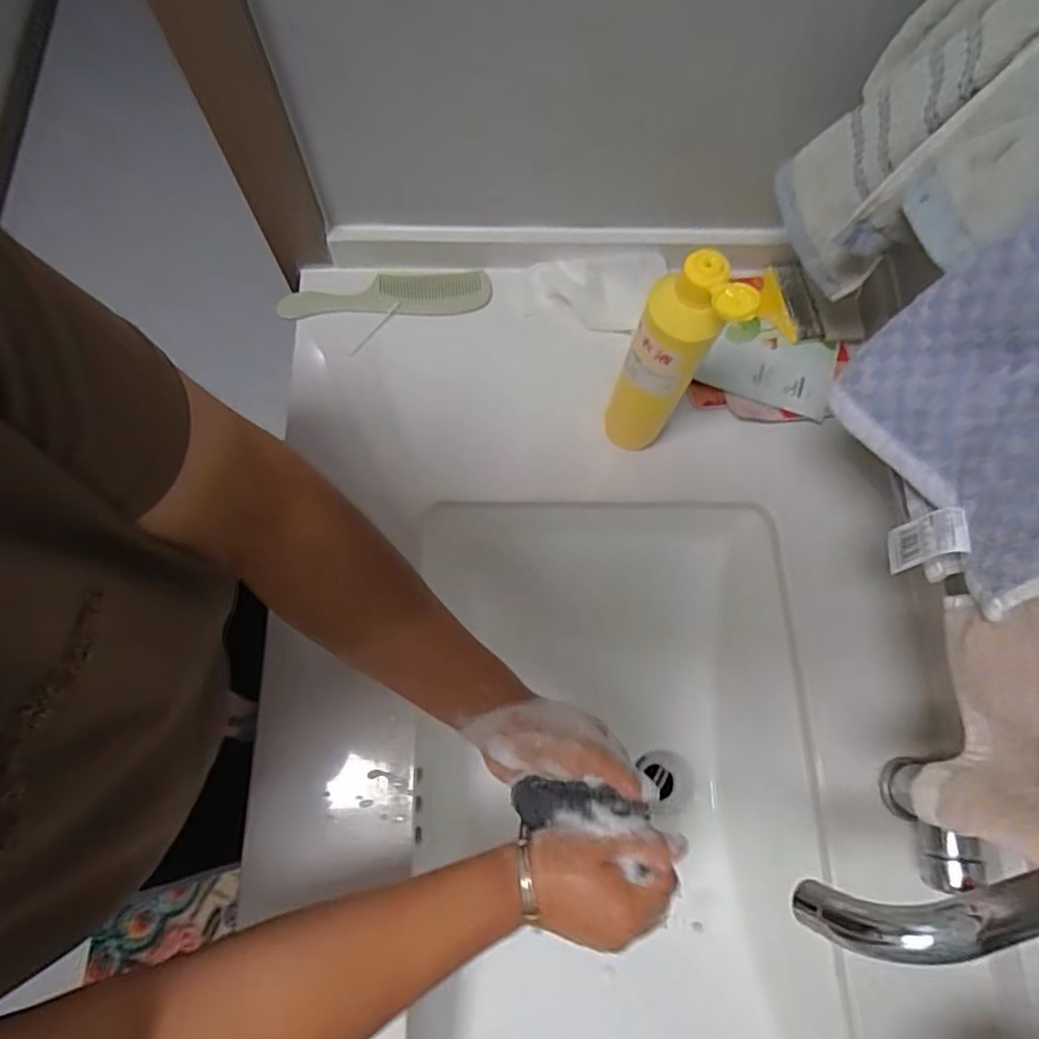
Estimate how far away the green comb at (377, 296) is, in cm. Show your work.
Opposite edges: (278, 302), (491, 296)
Real size ≈ 21.8 cm
Size in pixels = sqrt((491 - 278)^2 + (302 - 296)^2) = 213 px
Focal length ≈ 630 px
Distance from the camera = focal length * real size / size in pixels = 630 * 21.8 / 213 = 64.5 cm
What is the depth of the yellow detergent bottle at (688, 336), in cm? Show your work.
Opposite edges: (729, 267), (604, 424)
Real size ≈ 14.9 cm
Size in pixels = sqrt((729 - 604)^2 + (424 - 267)^2) = 201 px
Distance from the camera = focal length * real size / size in pixels = 630 * 14.9 / 201 = 46.7 cm
